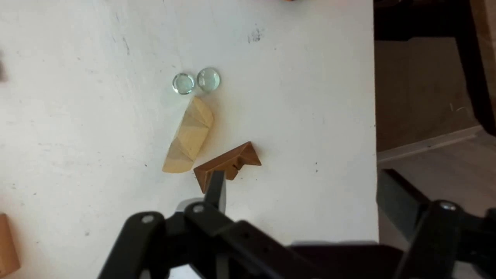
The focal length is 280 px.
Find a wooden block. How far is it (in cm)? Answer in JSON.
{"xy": [197, 122], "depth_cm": 24.7}
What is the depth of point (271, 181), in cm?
30.5
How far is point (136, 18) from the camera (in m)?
0.229
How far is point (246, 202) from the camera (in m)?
0.308
